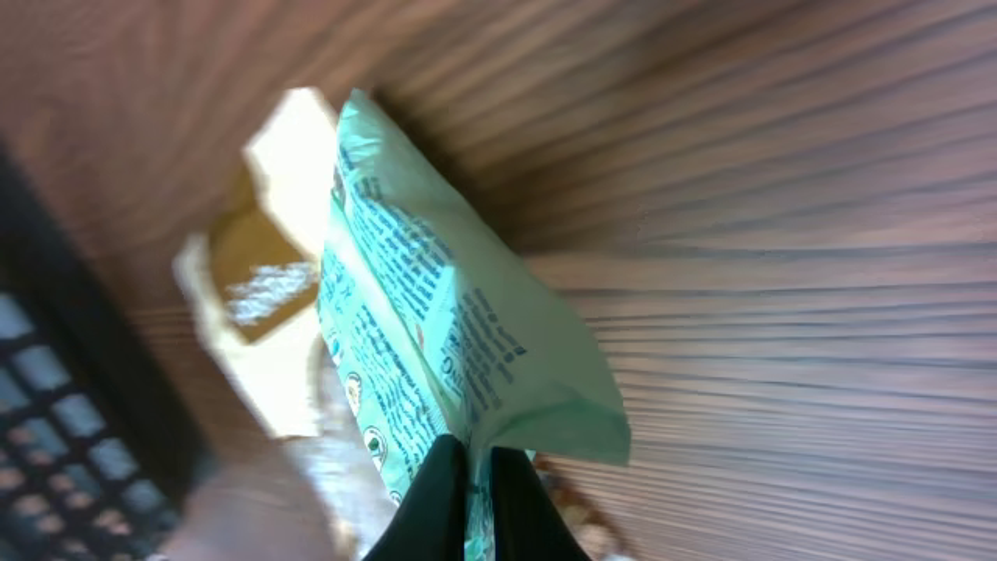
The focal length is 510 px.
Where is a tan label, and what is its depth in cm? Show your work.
Location: (260, 270)
Opposite edges: (220, 217), (287, 318)
Apparent size = sqrt((287 - 220)**2 + (318 - 217)**2) = 121 px
Actual size ~ 4.9 cm
Depth = focal length * actual size / apparent size = 510 * 4.9 / 121 = 20.7 cm
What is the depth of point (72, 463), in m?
0.310
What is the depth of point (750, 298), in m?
0.133
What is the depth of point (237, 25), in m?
0.171
